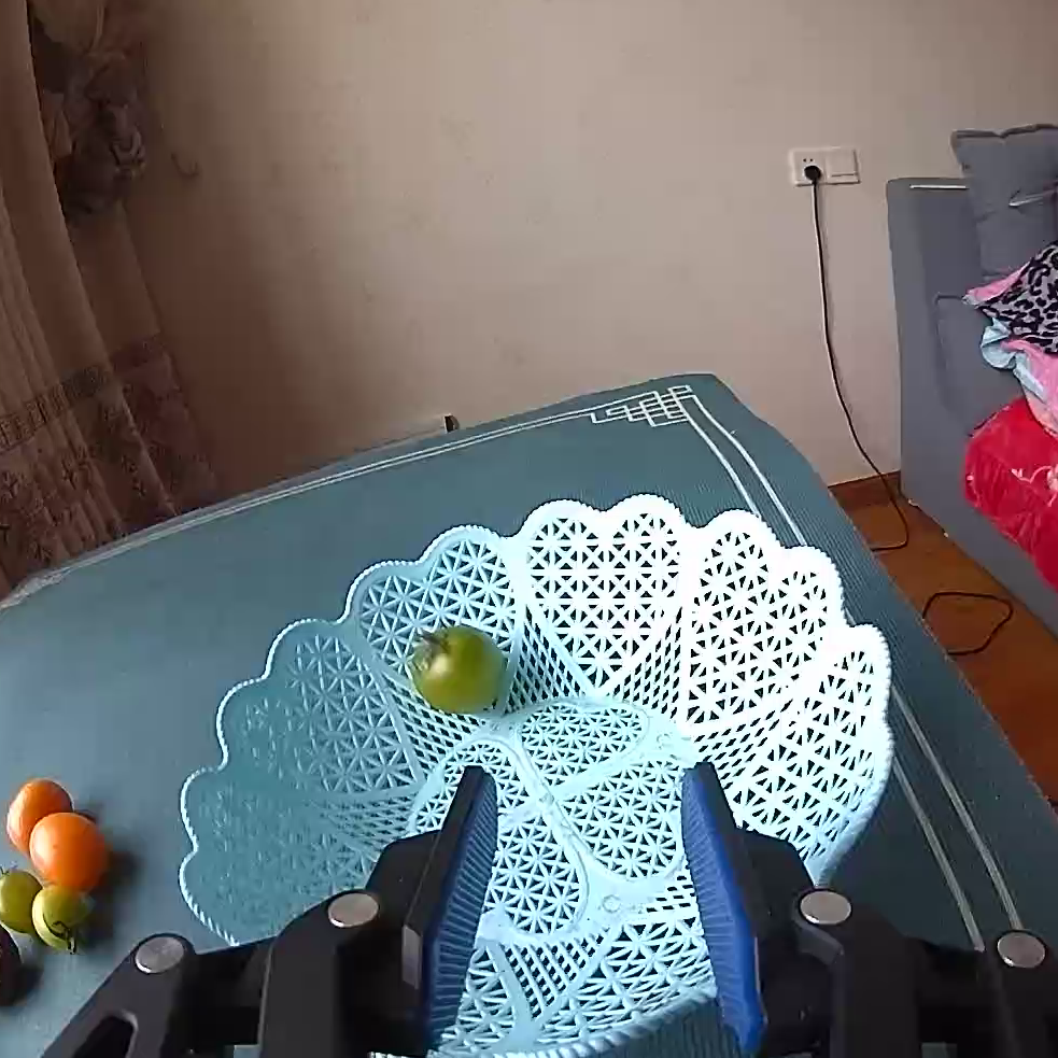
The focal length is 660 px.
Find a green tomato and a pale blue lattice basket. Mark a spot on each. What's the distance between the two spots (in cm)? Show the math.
Green tomato: pixel (459, 666), depth ≈ 24.2 cm
Pale blue lattice basket: pixel (704, 593), depth ≈ 23.8 cm
Offset in the image plane ≈ 9.4 cm
Depth offset = 24.2 − 23.8 = 0.4 cm
Straight-line distance = √(offset in the image plane² + depth offset²) = √(9.4² + 0.4²) = 9.4 cm
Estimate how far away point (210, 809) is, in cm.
18.4
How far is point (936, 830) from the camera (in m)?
0.185
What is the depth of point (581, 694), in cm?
25.8
